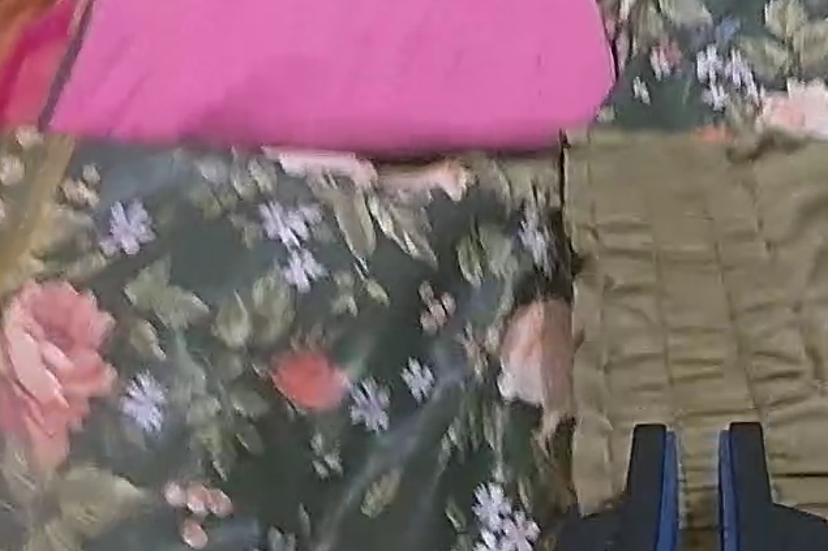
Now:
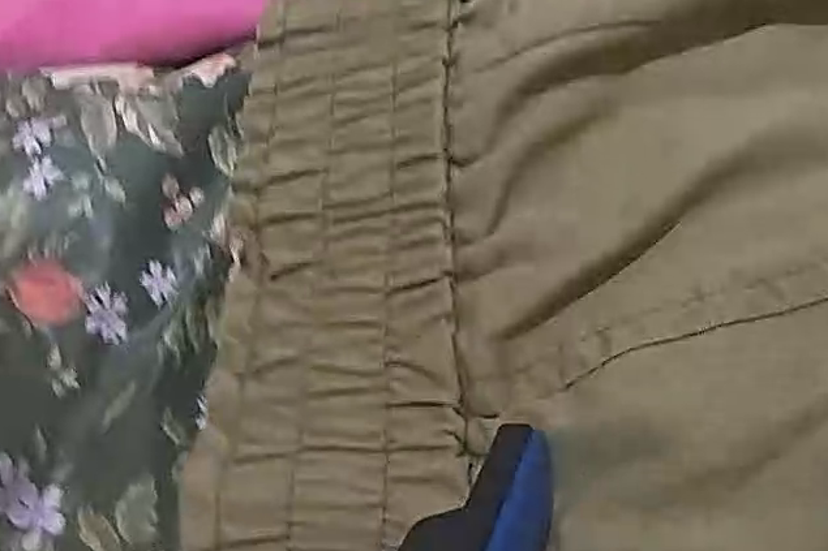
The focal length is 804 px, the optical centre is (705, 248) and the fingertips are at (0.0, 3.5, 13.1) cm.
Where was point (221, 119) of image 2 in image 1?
[467, 232]
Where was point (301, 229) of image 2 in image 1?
[645, 375]
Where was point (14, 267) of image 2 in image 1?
[277, 354]
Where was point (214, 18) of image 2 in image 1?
[430, 123]
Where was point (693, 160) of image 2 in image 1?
out of view
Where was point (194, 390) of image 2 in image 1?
[474, 482]
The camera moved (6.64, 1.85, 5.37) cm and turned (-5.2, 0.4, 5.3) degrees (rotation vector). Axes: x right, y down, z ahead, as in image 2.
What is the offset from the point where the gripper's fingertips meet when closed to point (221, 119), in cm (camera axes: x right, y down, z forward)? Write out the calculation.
In image 1: (467, 232)
Lens distortion: too large to triangulate
Estimated depth ≈ 21.9 cm
Right of the camera ≈ -15.4 cm
Down from the camera ≈ -4.1 cm
Offset = (right, down, depth) - fingertips = (-15.4, -4.1, 21.9) - (0.0, 3.5, 13.1) = (-15.4, -7.6, 8.8) cm
If I closed now, would that point be between the fingertips? no
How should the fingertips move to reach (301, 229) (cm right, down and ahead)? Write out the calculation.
In image 1: (645, 375)
Lens distortion: too large to triangulate
Estimated depth ≈ 14.5 cm
Right of the camera ≈ -8.0 cm
Down from the camera ≈ -0.4 cm
Offset = (right, down, depth) - fingertips = (-8.0, -0.4, 14.5) - (0.0, 3.5, 13.1) = (-8.0, -3.9, 1.4) cm
If I closed now, would that point be between the fingertips? no
